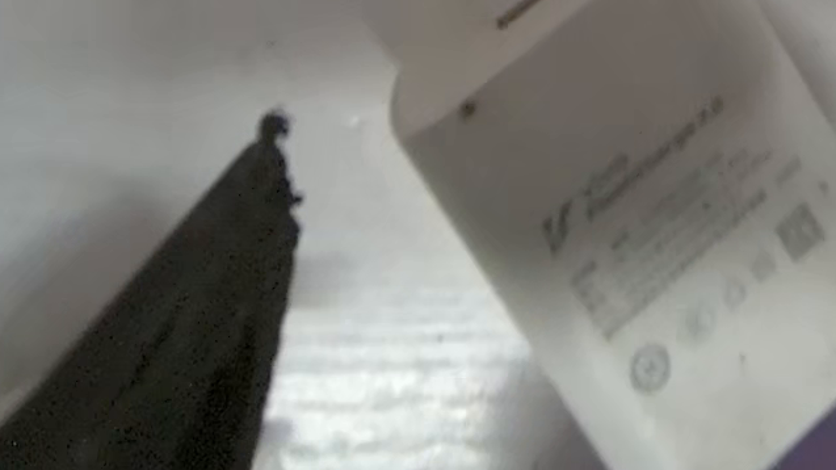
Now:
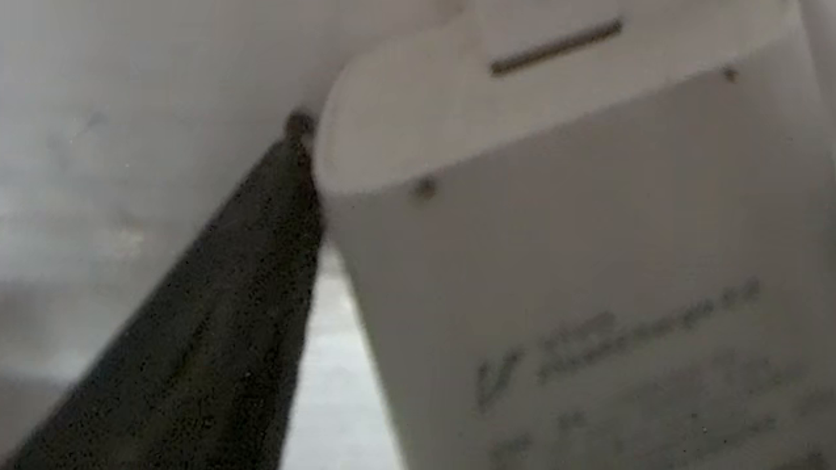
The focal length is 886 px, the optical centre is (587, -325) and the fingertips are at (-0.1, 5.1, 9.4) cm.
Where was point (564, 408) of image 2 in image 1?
[612, 232]
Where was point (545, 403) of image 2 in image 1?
[598, 233]
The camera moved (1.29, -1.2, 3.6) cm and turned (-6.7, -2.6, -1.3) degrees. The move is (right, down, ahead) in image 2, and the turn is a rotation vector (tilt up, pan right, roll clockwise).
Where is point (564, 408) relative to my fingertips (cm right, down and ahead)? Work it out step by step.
Same point in image 1: (612, 232)
Lens distortion: small
Without the rotation = (612, 232) rotated by (6.7, 2.6, 1.3) degrees = (639, 98)
Disparity in y = 98 - 408 = -310 px
Pixels from centre = 98 - (-325) = 423 px
Depth = (focal length × move down - pixels from centre × move ahead) / disparity = (886 × (-1.2) - 423 × 3.6) / (-310) = (-1063.2 - 1522.8) / (-310) = -2586 / (-310) = 8.3 cm
Right of the camera ≈ -0.2 cm
Down from the camera ≈ 6.4 cm
From the fingertips = (right, down, depth) - fingertips = (-0.2, 6.4, 8.3) - (-0.1, 5.1, 9.4) = (-0.1, 1.3, -1.1) cm
Between the fingers? yes
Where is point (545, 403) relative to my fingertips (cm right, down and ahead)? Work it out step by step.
Same point in image 1: (598, 233)
Lens distortion: small
Without the rotation = (598, 233) rotated by (6.7, 2.6, 1.3) degrees = (626, 99)
Disparity in y = 99 - 403 = -304 px
Pixels from centre = 99 - (-325) = 424 px
Depth = (focal length × move down - pixels from centre × move ahead) / disparity = (886 × (-1.2) - 424 × 3.6) / (-304) = (-1063.2 - 1526.4) / (-304) = -2589.6 / (-304) = 8.5 cm
Right of the camera ≈ -0.4 cm
Down from the camera ≈ 6.6 cm
From the fingertips = (right, down, depth) - fingertips = (-0.4, 6.6, 8.5) - (-0.1, 5.1, 9.4) = (-0.3, 1.5, -0.9) cm
Between the fingers? yes
